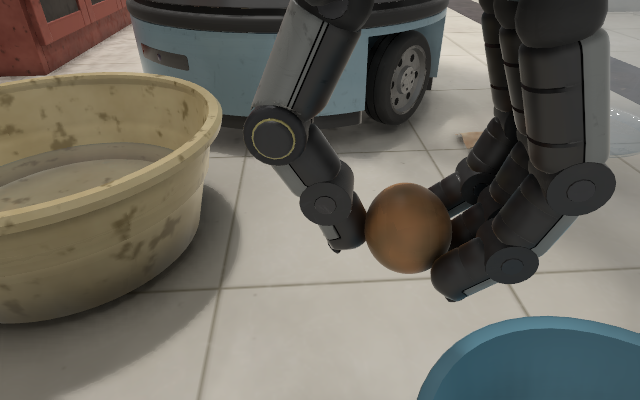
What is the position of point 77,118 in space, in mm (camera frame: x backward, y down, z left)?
(-591, -115, 341)

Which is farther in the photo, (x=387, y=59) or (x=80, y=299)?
(x=387, y=59)

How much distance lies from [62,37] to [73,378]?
1090 millimetres

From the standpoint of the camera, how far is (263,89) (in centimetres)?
17.8

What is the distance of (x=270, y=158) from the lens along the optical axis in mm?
191

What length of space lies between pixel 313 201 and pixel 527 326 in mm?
204

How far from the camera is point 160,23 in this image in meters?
0.648

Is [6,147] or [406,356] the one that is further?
[6,147]

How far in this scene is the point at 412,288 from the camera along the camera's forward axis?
1.429ft

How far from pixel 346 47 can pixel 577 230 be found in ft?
1.558

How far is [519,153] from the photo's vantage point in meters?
0.188

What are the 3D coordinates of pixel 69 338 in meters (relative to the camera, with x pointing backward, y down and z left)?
(-0.386, 0.127, 0.230)

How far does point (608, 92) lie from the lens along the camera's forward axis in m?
0.135

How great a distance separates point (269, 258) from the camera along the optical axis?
0.477 m

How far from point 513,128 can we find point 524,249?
66mm

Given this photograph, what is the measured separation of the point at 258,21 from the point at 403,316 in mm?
438

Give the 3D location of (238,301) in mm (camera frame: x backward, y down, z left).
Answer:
(-422, 102, 82)

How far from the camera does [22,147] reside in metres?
0.564

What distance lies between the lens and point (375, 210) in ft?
0.680

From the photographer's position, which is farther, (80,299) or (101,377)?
(80,299)

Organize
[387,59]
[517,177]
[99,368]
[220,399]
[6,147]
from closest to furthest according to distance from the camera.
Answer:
1. [517,177]
2. [220,399]
3. [99,368]
4. [6,147]
5. [387,59]

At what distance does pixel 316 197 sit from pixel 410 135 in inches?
23.10

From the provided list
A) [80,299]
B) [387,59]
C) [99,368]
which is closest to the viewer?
[99,368]
